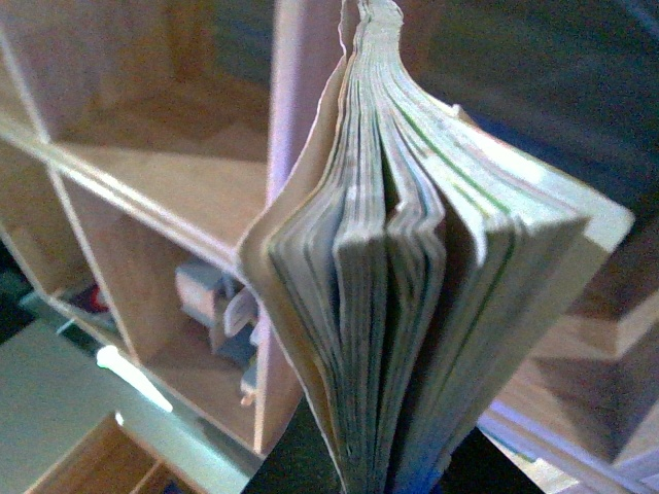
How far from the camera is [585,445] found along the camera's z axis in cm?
34.7

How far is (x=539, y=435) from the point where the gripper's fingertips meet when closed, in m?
0.338

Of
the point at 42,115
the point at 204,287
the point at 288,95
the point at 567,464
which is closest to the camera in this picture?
the point at 288,95

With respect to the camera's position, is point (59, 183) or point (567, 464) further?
point (59, 183)

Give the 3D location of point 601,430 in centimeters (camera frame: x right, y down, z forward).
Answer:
(23.9, 15.7, 35.6)

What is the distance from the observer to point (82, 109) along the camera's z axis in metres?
0.465

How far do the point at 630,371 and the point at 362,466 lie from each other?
40.8cm

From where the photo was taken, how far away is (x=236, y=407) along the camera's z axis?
31.42 inches

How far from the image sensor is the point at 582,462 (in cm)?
34.8

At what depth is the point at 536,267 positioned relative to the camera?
6.0 centimetres

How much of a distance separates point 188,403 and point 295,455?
82.6 cm

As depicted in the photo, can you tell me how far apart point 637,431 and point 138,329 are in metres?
0.739

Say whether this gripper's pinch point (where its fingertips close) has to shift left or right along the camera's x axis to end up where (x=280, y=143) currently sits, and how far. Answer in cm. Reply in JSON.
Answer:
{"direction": "left", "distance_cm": 3.8}

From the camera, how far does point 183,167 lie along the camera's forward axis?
0.443 meters

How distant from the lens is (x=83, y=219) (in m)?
0.532

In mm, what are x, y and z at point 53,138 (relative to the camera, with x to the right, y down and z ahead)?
(-304, -125, 446)

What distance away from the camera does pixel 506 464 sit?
62mm

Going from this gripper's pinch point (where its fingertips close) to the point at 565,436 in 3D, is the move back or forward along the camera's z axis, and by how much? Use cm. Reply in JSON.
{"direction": "forward", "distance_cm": 24.9}

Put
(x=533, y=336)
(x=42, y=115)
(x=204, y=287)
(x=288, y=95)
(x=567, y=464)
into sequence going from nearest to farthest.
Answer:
(x=533, y=336)
(x=288, y=95)
(x=567, y=464)
(x=42, y=115)
(x=204, y=287)

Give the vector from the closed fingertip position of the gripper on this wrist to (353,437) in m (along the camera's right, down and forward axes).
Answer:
(-0.004, 0.008, -0.033)

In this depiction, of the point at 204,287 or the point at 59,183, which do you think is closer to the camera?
the point at 59,183

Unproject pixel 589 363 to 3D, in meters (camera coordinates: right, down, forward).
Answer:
(0.261, 0.113, 0.408)

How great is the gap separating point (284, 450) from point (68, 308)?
0.922m

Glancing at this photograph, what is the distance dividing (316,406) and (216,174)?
0.404 metres

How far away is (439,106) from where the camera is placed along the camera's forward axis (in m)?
0.085

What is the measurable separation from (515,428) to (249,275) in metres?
0.380
